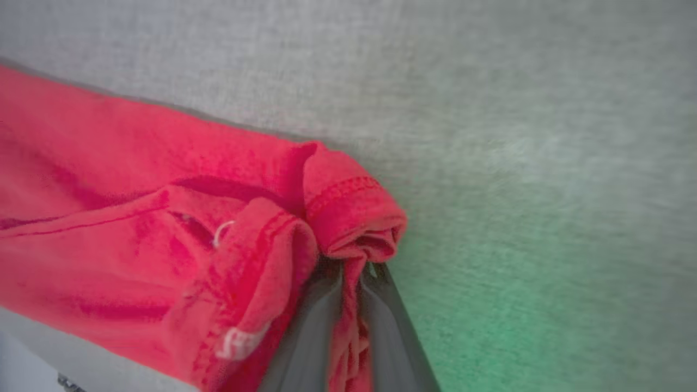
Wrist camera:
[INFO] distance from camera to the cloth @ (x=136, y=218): 12.0 centimeters
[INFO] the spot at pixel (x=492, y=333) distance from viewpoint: 8.9 centimeters
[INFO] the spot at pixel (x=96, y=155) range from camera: 12.2 centimeters
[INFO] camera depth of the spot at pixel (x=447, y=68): 8.2 centimeters
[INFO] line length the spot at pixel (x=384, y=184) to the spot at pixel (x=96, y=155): 13.5 centimeters
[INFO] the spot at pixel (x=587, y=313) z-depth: 8.1 centimeters
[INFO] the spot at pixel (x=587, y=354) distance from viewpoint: 8.2 centimeters
